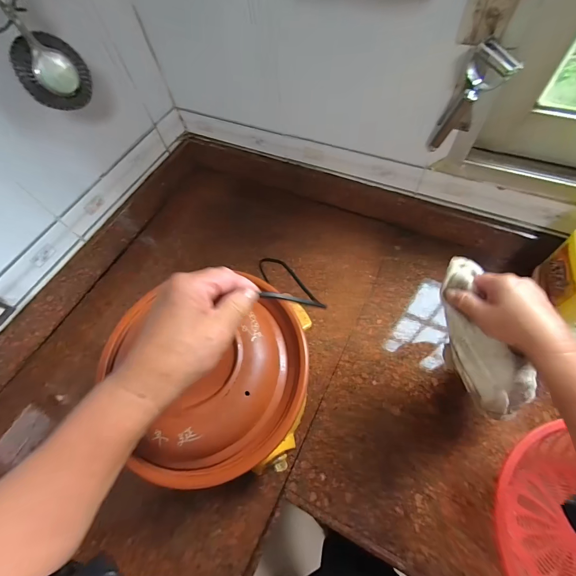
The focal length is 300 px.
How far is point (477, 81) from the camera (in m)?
0.418
